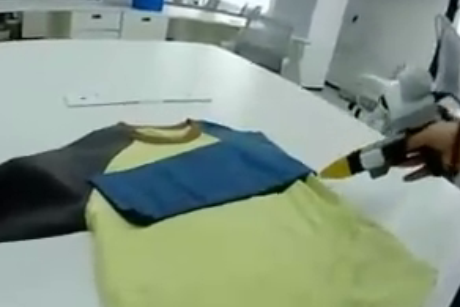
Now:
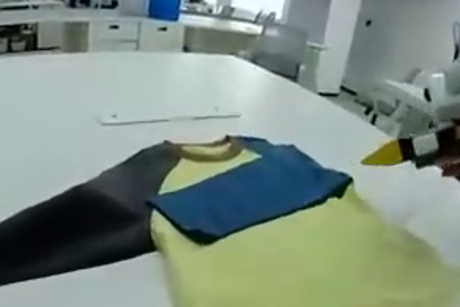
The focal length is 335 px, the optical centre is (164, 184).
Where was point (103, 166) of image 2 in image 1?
[57, 145]
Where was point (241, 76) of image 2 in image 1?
[219, 64]
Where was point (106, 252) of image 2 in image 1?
[38, 231]
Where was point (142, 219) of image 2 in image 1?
[80, 198]
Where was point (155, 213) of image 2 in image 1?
[94, 192]
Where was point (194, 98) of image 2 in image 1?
[160, 83]
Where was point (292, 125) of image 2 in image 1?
[265, 112]
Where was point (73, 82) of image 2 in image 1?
[40, 67]
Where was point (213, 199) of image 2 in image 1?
[160, 181]
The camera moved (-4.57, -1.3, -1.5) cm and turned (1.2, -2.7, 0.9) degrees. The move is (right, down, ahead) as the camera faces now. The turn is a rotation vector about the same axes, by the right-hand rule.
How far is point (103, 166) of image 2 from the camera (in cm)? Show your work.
Same point in image 1: (57, 145)
Lens distortion: too large to triangulate
Depth by eye ≈ 44.8 cm
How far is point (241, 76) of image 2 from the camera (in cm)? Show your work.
Same point in image 1: (219, 64)
Lens distortion: too large to triangulate
Depth by eye ≈ 102.0 cm
